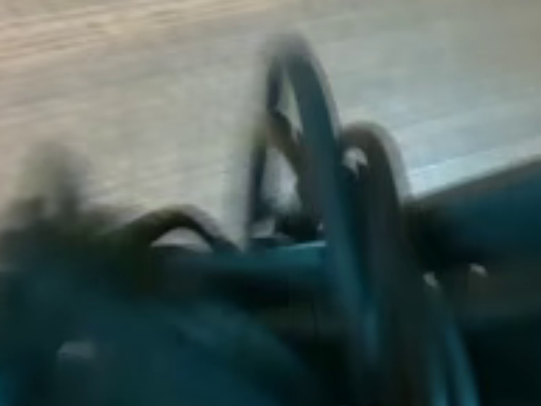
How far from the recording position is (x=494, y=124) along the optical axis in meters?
0.431

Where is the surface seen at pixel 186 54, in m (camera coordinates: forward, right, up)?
(0.379, -0.031, 0.058)

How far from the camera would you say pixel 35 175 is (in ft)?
1.122

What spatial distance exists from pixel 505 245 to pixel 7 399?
0.070 m

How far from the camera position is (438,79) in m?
0.426

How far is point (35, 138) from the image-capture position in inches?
13.64

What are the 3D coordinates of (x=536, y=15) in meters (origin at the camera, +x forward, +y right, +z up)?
(0.463, 0.137, 0.097)

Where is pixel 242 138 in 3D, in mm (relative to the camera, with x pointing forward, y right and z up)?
(377, -9, 25)

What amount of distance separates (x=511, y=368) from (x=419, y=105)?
13.14 inches

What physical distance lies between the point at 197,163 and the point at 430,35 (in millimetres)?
137

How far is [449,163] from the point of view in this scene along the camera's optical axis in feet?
1.356

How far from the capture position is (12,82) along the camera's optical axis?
350mm

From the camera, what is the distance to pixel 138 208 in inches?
13.78

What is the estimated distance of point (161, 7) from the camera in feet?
1.252

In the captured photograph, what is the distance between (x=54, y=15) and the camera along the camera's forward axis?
36.4 centimetres
